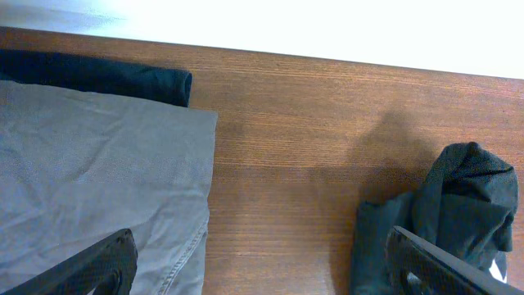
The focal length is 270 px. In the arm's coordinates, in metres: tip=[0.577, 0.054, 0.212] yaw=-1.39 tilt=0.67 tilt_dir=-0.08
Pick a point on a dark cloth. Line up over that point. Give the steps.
Dark cloth: at (459, 211)
Where the gripper would land: (223, 212)
Gap right in the image ~ 0.256 m
Gap up in the image ~ 0.003 m
Image right, in the arm's axes = (cos(yaw), sin(yaw)) = (cos(-1.39), sin(-1.39)) = (0.180, -0.984)
Image up, in the arm's axes = (-sin(yaw), cos(yaw)) = (0.984, 0.180)
Move = gap right * image right + gap up * image up = 0.256 * (0.180, -0.984) + 0.003 * (0.984, 0.180) = (0.049, -0.251) m
Target = tip + move = (0.577, 0.054) + (0.049, -0.251) = (0.626, -0.197) m
Length of the move = sqrt(0.049**2 + (-0.251)**2) = 0.256 m
Lined up to begin with (within 0.02 m)? 0.256 >= 0.02, so no
